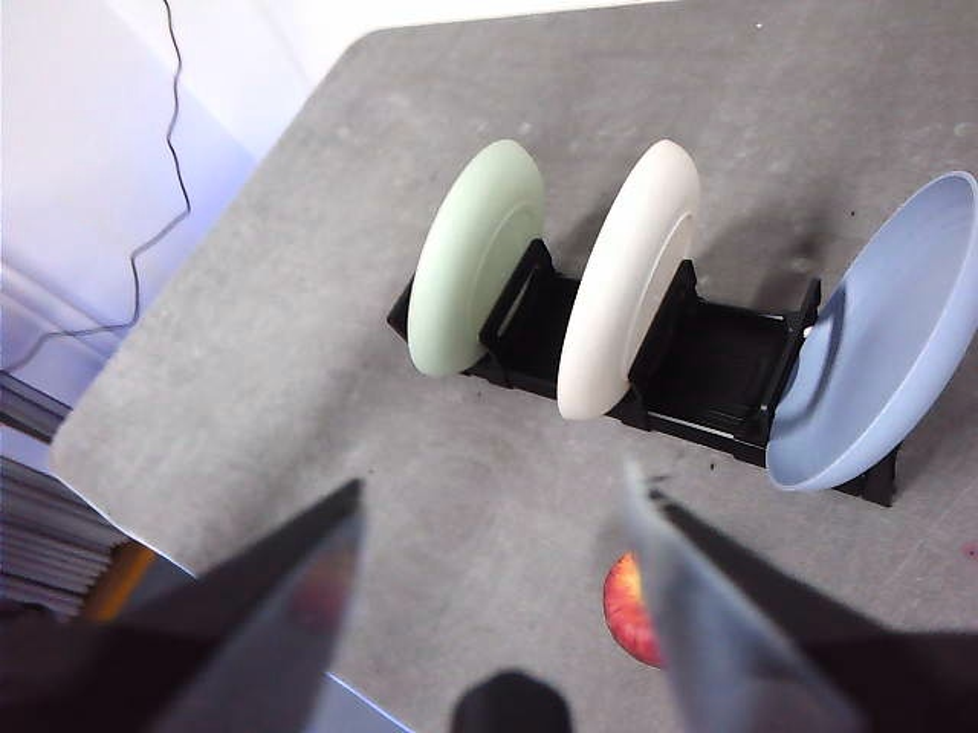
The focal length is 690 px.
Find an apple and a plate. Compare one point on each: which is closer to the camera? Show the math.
Apple: at (627, 614), depth: about 40.9 cm
Plate: at (486, 222), depth: about 48.0 cm
Compare the depths: 40.9 < 48.0
Closer to the camera: apple
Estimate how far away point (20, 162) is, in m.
1.14
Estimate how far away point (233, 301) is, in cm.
85.0
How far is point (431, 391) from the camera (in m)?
0.64
